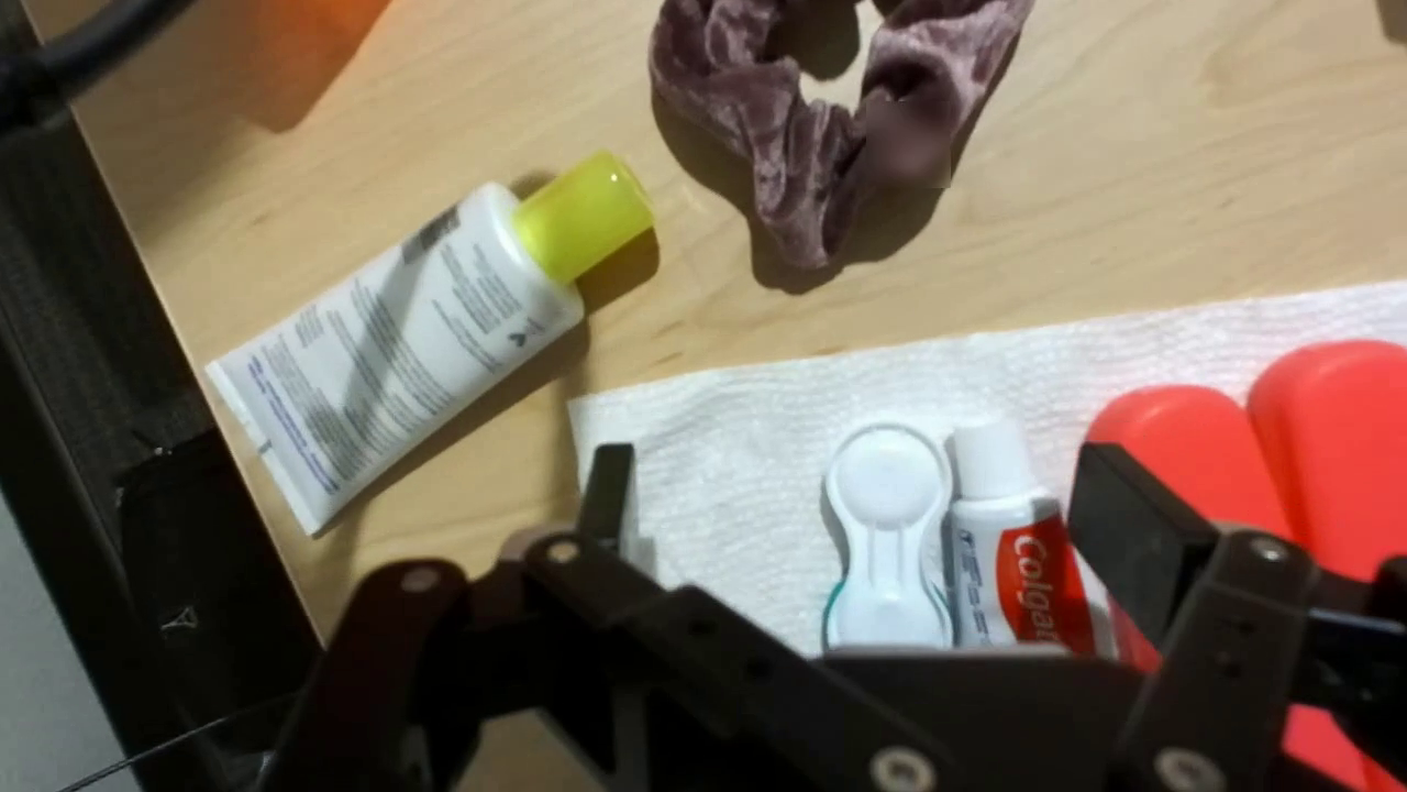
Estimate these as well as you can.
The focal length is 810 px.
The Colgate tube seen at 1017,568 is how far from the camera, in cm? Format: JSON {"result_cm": 19.0}
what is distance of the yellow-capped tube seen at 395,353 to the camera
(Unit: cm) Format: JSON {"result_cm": 19.7}
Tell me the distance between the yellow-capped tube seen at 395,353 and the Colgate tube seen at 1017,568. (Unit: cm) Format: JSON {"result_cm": 15.8}
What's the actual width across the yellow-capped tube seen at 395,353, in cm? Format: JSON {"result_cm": 4.1}
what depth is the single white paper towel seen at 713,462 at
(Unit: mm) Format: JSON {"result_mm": 210}
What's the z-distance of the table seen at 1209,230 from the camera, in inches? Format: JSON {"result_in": 7.8}
